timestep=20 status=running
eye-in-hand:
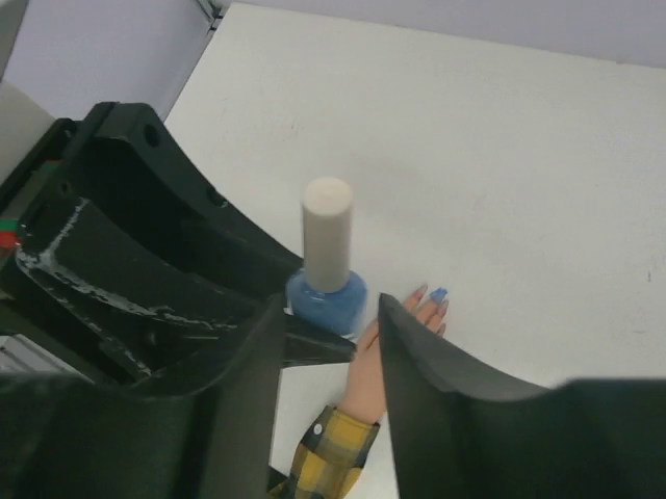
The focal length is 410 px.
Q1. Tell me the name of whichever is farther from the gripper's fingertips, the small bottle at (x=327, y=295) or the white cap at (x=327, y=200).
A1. the white cap

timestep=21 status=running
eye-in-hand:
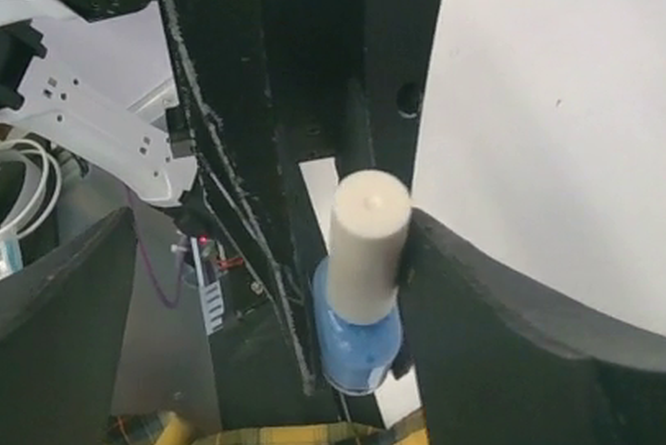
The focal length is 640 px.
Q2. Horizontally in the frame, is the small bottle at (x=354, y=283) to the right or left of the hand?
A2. right

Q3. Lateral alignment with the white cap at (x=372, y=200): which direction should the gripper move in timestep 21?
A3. right

